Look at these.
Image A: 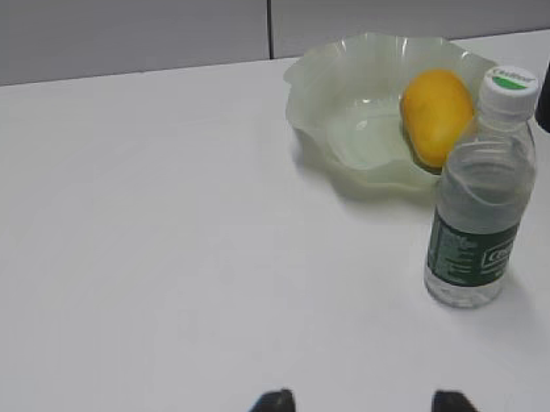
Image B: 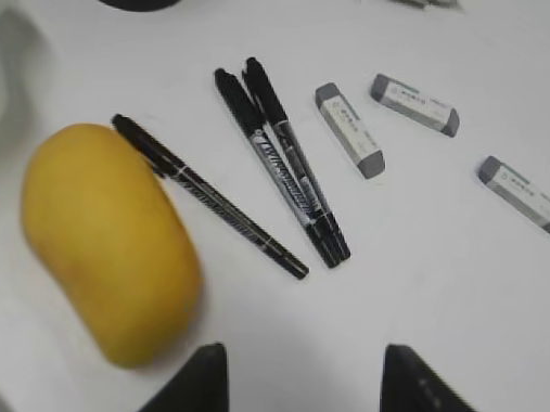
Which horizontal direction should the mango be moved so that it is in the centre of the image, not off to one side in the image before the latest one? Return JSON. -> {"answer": "left"}
